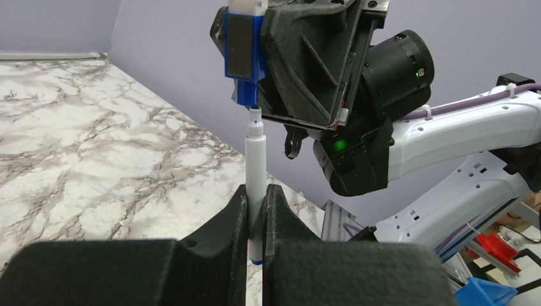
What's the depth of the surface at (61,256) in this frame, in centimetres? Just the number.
3.2
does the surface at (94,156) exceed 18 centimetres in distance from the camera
Yes
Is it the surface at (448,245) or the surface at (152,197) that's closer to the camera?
surface at (152,197)
